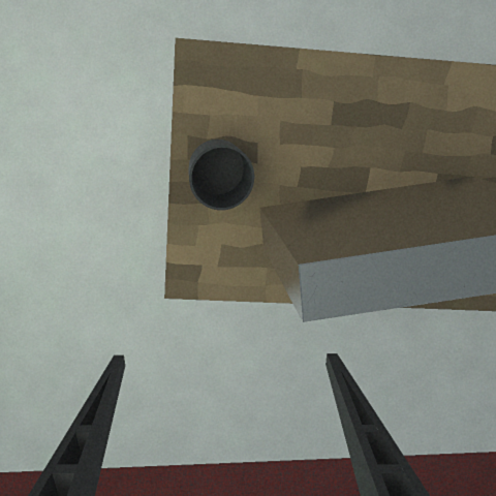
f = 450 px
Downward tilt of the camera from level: 69°
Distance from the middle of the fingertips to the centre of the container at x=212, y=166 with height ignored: 22 millimetres
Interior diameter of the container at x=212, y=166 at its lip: 51 millimetres
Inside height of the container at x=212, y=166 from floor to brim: 52 millimetres
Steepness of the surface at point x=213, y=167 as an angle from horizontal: 0°
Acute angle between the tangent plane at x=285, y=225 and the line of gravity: 0°
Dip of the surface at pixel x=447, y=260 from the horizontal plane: 0°
